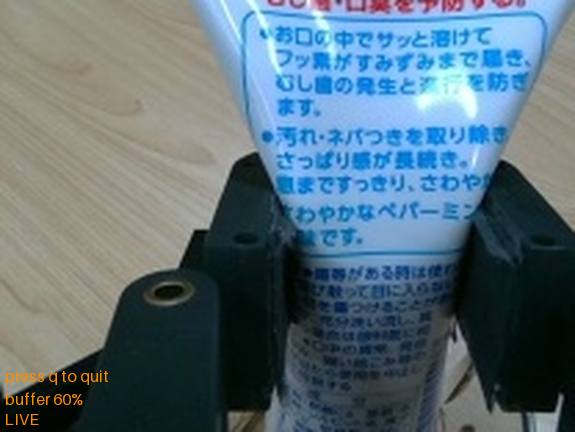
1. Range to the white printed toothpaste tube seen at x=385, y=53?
7.9 cm
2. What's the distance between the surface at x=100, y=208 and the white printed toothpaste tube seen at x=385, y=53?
20.6 cm
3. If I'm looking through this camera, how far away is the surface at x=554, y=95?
28.1 cm
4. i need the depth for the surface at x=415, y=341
9.0 cm
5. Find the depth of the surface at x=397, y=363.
9.1 cm
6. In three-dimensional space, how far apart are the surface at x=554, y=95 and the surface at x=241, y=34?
24.2 cm
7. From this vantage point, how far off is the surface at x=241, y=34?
8.2 cm
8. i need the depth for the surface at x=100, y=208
26.2 cm
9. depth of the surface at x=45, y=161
27.8 cm
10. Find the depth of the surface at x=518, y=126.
27.2 cm
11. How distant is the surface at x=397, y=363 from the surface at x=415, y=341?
0.4 cm
